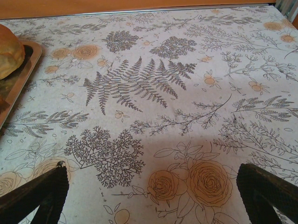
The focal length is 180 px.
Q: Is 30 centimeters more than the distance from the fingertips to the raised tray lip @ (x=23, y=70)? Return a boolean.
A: true
